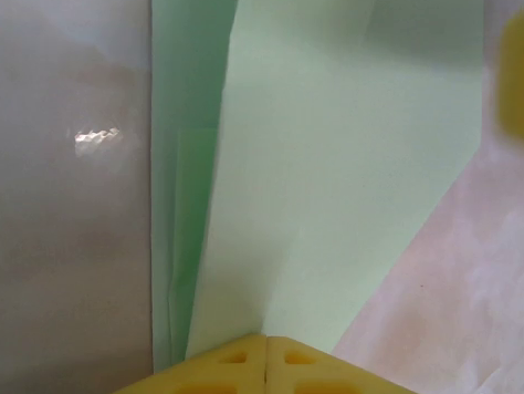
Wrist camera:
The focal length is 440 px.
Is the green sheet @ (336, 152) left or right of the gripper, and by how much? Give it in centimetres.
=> Right 1.6 centimetres.
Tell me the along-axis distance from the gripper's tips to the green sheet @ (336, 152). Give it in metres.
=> About 0.026 metres.
